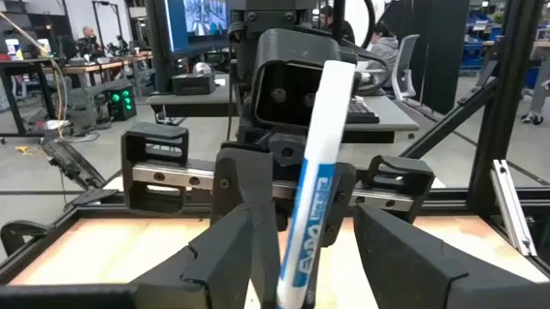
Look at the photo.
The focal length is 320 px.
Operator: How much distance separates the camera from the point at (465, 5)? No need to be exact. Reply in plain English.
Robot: About 341 centimeters from the camera.
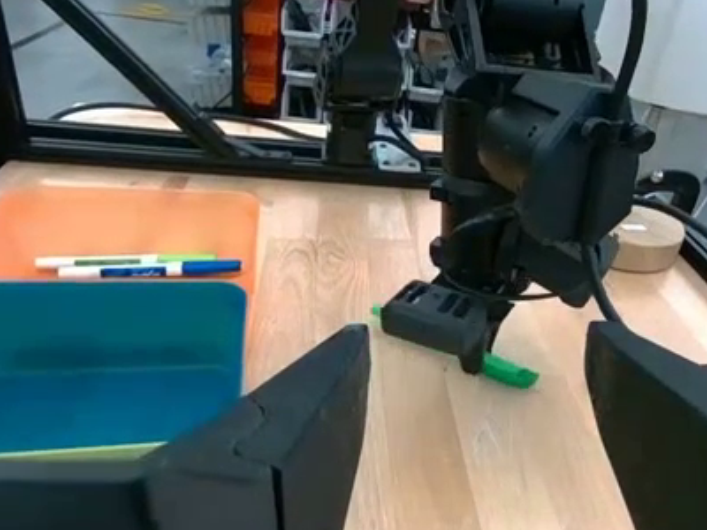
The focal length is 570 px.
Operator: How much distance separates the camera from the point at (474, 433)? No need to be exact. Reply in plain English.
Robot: About 37 centimeters from the camera.
